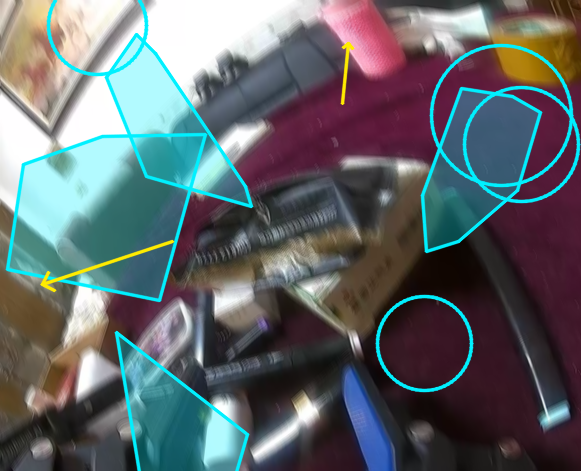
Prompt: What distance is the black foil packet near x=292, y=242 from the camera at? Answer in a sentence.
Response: The camera's distance to the black foil packet near x=292, y=242 comes out to 14.8 cm.

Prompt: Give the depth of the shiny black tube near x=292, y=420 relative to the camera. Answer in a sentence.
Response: The depth of the shiny black tube near x=292, y=420 is 13.5 cm.

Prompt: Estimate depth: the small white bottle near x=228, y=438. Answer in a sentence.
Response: In this image, the depth of the small white bottle near x=228, y=438 is roughly 13.5 cm.

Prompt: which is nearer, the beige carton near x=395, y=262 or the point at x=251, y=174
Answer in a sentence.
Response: Looking at the beige carton near x=395, y=262 and the point at x=251, y=174, what sits nearer the lens is the beige carton near x=395, y=262.

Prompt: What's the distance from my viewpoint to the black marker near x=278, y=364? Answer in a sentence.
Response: The range from the camera to the black marker near x=278, y=364 is 15.8 cm.

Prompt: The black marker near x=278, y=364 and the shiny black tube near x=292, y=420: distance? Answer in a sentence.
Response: A straight line from the black marker near x=278, y=364 to the shiny black tube near x=292, y=420 would be 3.3 cm long.

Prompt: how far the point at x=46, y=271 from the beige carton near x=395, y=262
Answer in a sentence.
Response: The Euclidean distance from the point at x=46, y=271 to the beige carton near x=395, y=262 measures 356.0 cm.

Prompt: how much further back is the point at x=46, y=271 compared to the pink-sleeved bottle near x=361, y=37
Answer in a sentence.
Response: Seen from the camera, the point at x=46, y=271 lies further off than the pink-sleeved bottle near x=361, y=37 by about 217.0 cm.

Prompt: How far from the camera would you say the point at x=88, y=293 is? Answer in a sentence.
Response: Judging by eye, the point at x=88, y=293 is 225.0 cm from the camera.

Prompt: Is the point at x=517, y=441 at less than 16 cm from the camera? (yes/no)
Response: Yes

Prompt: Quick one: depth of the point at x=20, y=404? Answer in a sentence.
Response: The point at x=20, y=404 sits 174.3 cm from the camera.

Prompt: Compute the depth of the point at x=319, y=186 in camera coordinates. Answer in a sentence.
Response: The camera's distance to the point at x=319, y=186 comes out to 14.2 cm.

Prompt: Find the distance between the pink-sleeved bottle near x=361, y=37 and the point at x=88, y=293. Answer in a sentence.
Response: In the real scene, the pink-sleeved bottle near x=361, y=37 and the point at x=88, y=293 are separated by 271.0 cm, point to point.

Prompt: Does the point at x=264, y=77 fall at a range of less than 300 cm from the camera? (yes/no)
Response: Yes

